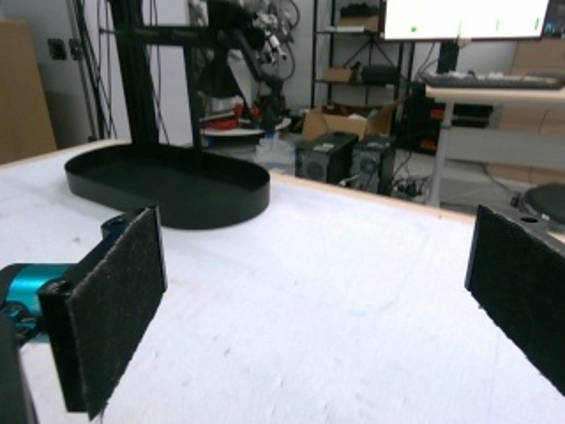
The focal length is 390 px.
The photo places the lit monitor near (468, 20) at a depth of 153 cm.
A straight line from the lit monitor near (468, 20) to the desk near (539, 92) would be 44 cm long.
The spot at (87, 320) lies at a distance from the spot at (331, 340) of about 21 cm.
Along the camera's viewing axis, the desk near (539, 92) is 131 cm out.
